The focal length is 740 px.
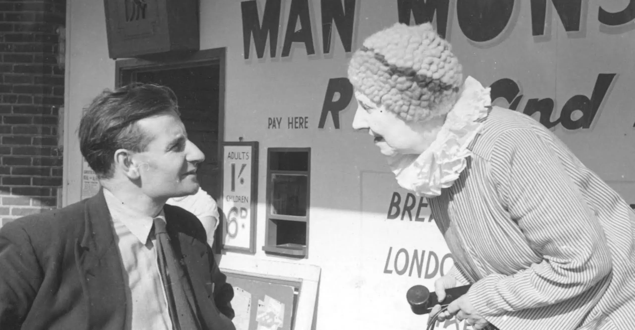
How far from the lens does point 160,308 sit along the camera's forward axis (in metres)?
2.37

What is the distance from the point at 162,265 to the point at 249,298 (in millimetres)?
3087

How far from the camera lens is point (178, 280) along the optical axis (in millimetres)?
2412

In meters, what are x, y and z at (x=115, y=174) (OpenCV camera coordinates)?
(-0.67, 0.03, 2.46)

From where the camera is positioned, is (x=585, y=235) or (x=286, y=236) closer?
(x=585, y=235)

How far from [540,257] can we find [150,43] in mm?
4405

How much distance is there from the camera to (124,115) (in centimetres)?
242

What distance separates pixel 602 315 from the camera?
2.17m

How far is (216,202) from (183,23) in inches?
56.3

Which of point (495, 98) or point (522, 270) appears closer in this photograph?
point (522, 270)

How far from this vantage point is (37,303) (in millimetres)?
2086

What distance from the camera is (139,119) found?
245 centimetres

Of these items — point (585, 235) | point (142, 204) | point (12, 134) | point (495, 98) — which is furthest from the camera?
point (12, 134)

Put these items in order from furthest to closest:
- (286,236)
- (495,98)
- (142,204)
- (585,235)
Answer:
(286,236) > (495,98) > (142,204) > (585,235)

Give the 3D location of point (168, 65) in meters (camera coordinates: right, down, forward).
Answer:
(-1.23, -0.82, 6.12)

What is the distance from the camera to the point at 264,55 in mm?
5535

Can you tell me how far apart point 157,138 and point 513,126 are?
1.14 metres

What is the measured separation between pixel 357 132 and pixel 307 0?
3.45 ft

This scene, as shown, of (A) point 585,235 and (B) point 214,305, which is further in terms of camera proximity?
(B) point 214,305

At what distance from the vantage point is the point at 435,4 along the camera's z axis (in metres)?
4.62

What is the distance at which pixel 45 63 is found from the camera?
6871mm

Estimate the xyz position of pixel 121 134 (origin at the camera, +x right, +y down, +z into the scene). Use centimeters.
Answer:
(-64, -10, 242)

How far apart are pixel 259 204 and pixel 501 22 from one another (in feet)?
7.30
